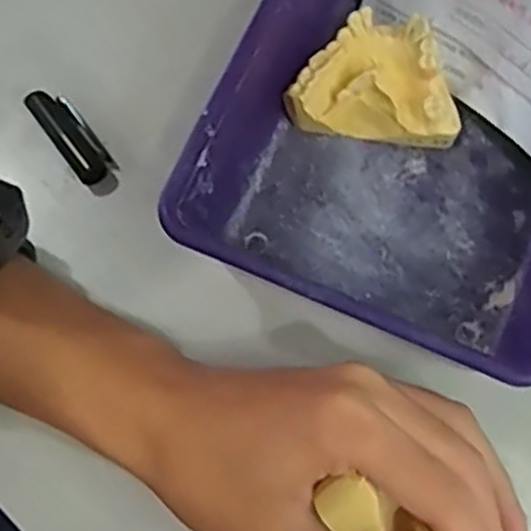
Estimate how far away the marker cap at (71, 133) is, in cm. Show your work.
Opposite edges: (35, 90), (102, 182)
Real size ≈ 5.2 cm
Size in the image = √((102 - 35)² + (182 - 90)²) = 114 px
Focal length ≈ 740 px
Distance from the camera = focal length · real size / size in the image = 740 · 5.2 / 114 = 33.8 cm
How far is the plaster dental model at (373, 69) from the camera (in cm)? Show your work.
Opposite edges: (285, 103), (455, 104)
Real size ≈ 7.7 cm
Size in the image = √((455 - 285)² + (104 - 103)²) = 170 px
Distance from the camera = focal length · real size / size in the image = 740 · 7.7 / 170 = 33.5 cm
